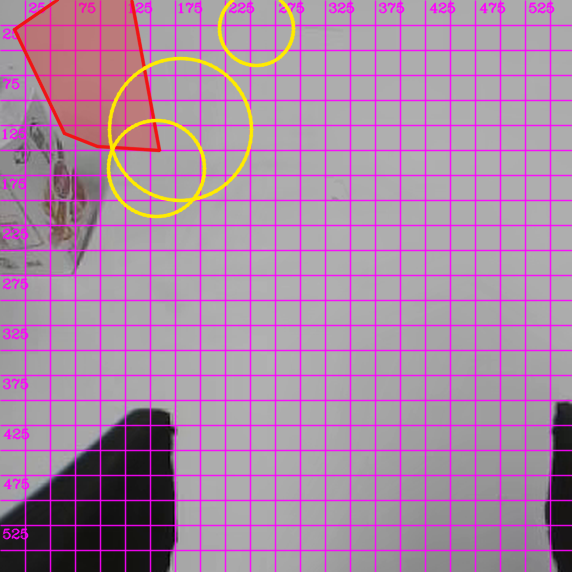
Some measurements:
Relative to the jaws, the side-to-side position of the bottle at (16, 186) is 17.0 cm to the left.
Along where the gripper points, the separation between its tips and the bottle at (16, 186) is 28.9 cm.
